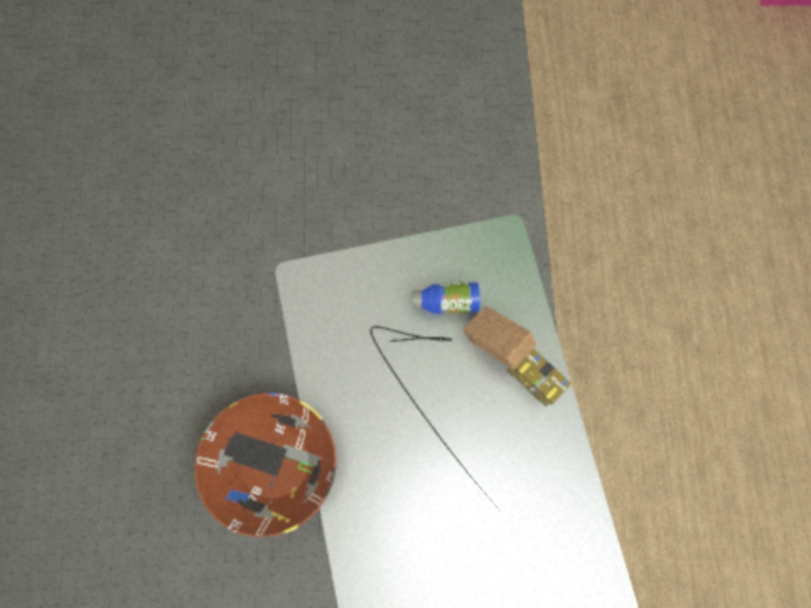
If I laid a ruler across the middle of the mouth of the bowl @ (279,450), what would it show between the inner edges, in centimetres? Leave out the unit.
19.5
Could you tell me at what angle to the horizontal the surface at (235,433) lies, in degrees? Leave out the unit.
48
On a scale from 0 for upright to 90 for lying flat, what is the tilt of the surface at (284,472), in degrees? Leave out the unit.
90
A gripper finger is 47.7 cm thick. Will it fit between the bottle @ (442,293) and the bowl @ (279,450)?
No
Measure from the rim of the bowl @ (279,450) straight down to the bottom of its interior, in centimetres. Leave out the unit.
5.6
